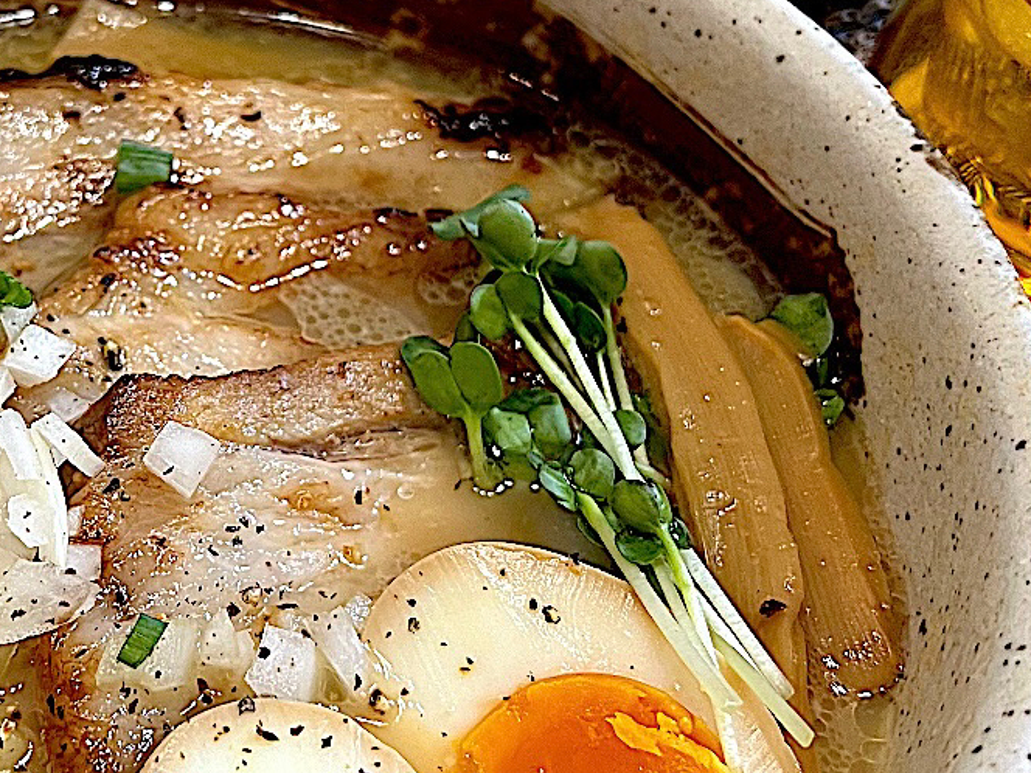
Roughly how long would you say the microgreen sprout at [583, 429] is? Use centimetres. 7.2
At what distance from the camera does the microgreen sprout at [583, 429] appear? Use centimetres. 32.7
